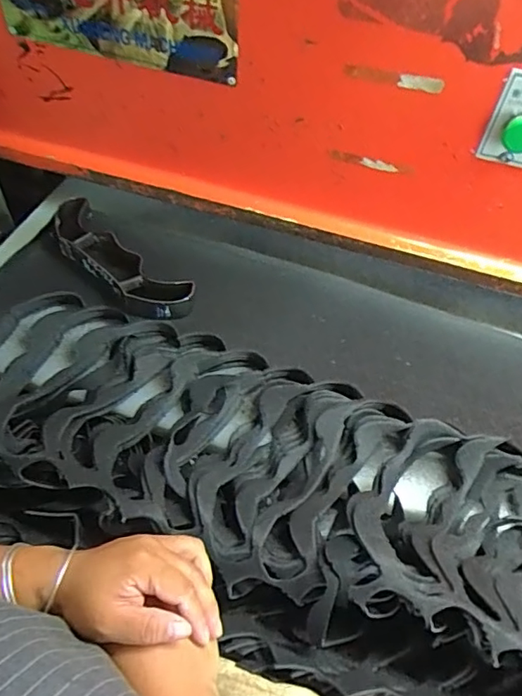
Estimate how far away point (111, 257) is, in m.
0.65
